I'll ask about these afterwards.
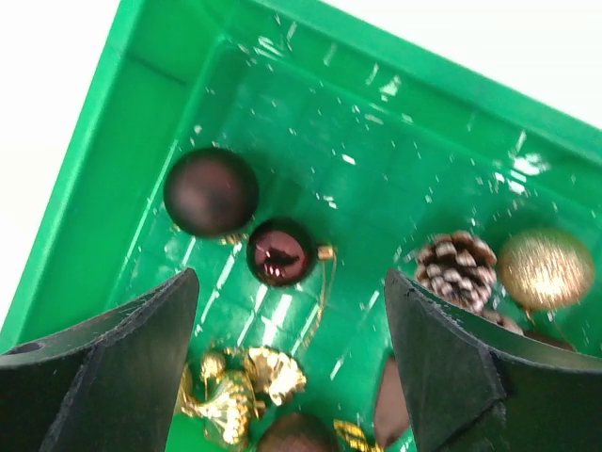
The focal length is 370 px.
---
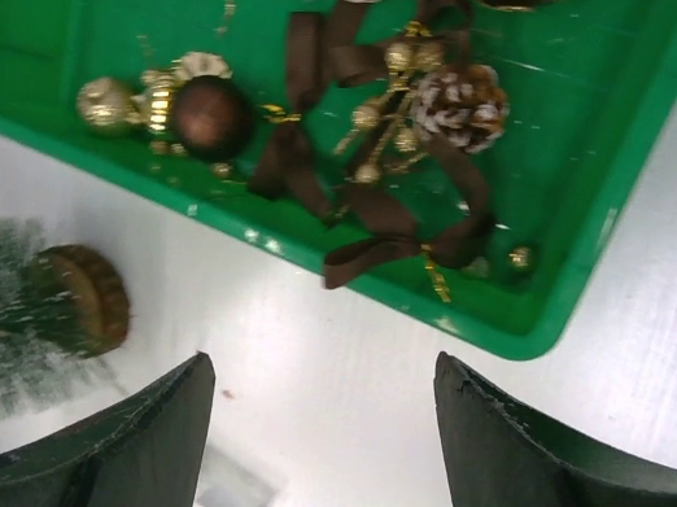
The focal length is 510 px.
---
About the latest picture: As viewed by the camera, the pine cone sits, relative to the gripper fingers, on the right.
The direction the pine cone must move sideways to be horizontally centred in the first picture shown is left.
